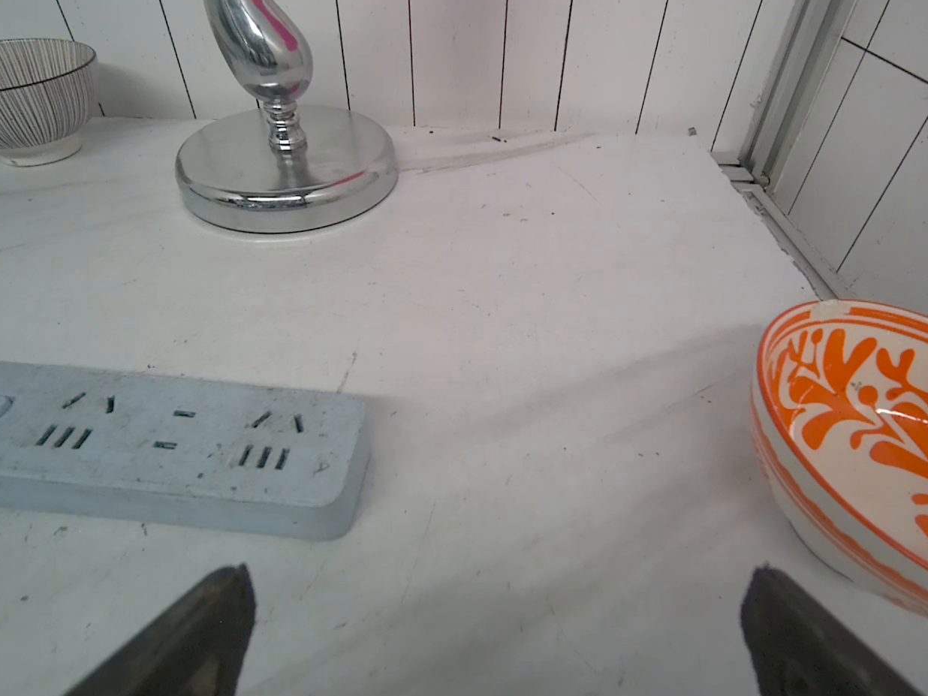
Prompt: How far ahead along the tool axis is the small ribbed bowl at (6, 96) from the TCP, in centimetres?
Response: 27.3 centimetres

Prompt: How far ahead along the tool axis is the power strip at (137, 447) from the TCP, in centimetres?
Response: 7.8 centimetres

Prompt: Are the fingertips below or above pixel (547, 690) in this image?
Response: above

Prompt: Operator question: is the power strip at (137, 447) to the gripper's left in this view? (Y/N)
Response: Y

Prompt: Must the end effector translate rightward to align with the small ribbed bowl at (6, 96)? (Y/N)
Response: N

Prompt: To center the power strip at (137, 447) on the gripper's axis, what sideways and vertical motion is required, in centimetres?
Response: left by 13.2 centimetres, down by 3.5 centimetres

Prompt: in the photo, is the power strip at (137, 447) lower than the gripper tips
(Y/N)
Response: N

